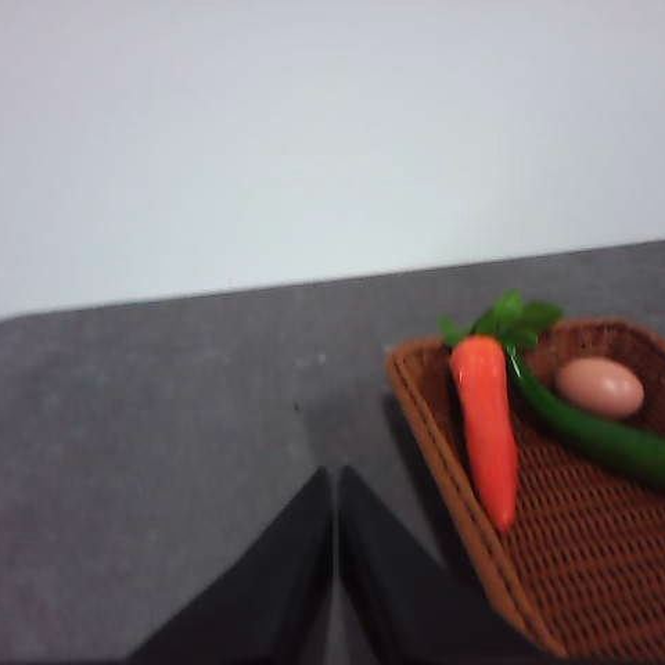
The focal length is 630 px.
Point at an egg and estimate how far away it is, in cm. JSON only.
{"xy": [599, 387], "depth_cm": 42.9}
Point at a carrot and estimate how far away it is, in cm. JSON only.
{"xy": [488, 423], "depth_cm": 38.9}
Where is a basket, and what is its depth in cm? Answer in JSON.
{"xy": [603, 556], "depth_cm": 34.0}
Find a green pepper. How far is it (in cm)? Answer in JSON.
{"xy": [617, 444], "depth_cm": 38.4}
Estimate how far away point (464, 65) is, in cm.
67.4
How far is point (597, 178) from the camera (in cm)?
76.1
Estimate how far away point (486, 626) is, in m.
0.071
